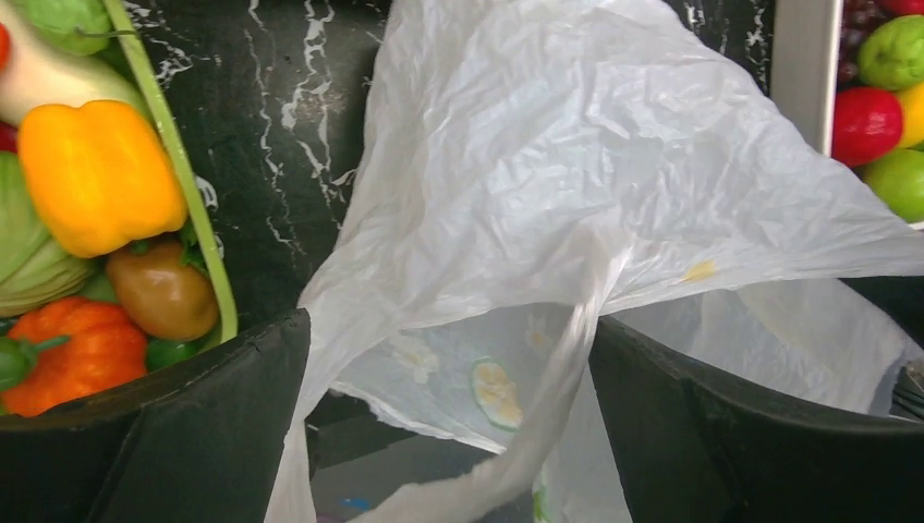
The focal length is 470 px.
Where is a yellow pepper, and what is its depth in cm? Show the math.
Position in the image: (97, 168)
Endpoints: (77, 108), (123, 246)
Span in the image = sqrt((123 - 77)**2 + (246 - 108)**2) = 145 px
Real span ~ 7.6 cm
Distance from the camera = focal length * real span / span in the image = 470 * 7.6 / 145 = 24.6 cm
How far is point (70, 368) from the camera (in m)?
0.280
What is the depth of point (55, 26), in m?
0.252
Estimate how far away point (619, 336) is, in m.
0.121
